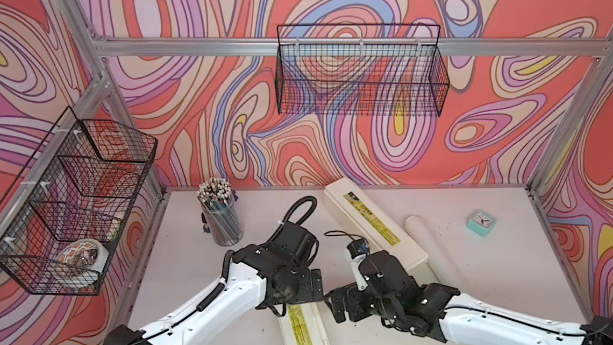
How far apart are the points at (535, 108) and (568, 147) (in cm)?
15.2
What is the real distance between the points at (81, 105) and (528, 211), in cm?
120.7
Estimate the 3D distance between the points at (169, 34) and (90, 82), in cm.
22.0
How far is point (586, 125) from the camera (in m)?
1.027
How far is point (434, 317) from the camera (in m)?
0.582
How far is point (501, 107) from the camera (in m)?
1.066
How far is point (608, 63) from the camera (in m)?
0.926
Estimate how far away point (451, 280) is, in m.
0.997
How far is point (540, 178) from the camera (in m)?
1.218
